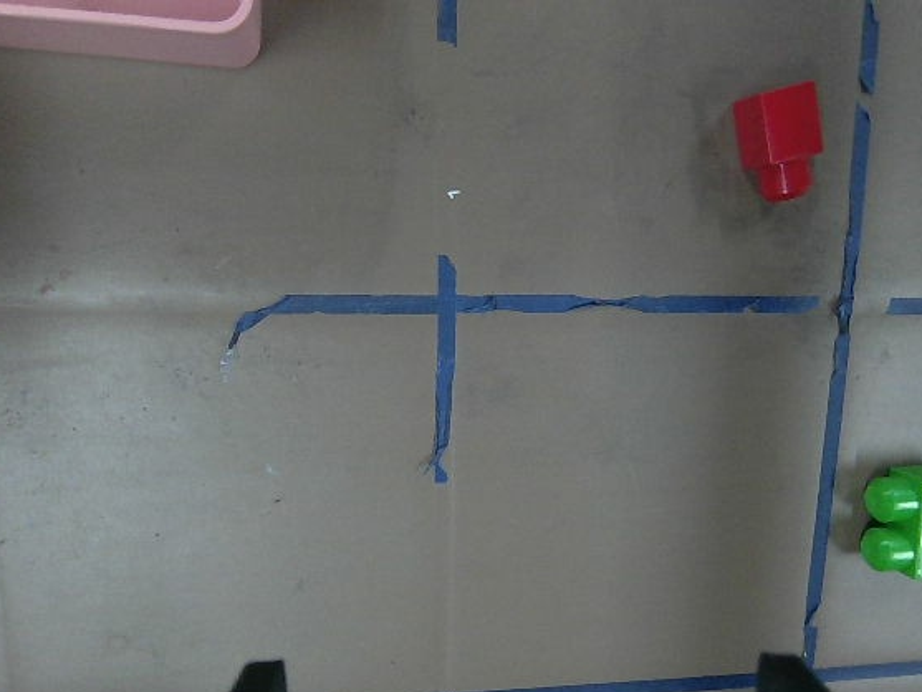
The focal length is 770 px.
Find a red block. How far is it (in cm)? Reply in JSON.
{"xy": [778, 123], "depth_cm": 39.5}
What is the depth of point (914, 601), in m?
0.501
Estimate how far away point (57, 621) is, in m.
0.426
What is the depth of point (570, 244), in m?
0.425
